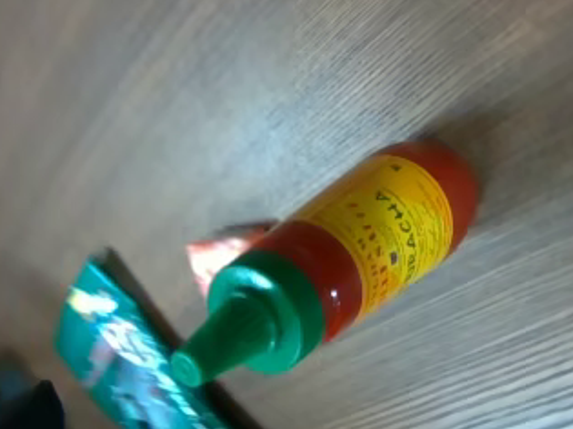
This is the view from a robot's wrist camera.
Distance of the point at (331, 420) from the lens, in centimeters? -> 41.1 cm.
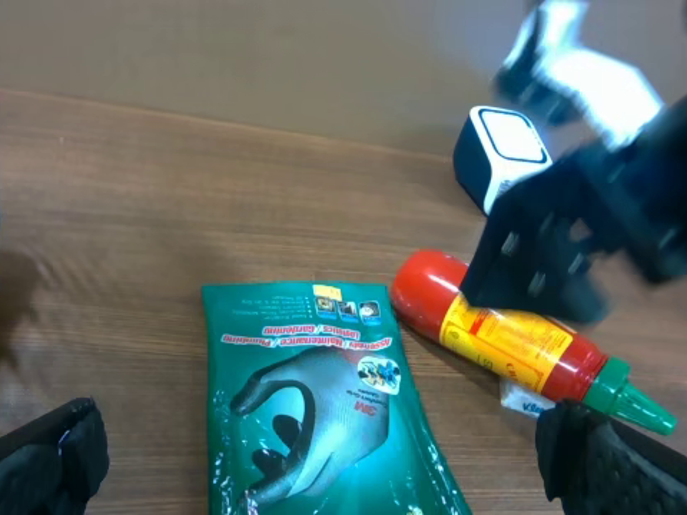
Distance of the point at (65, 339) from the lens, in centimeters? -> 28.2 cm.
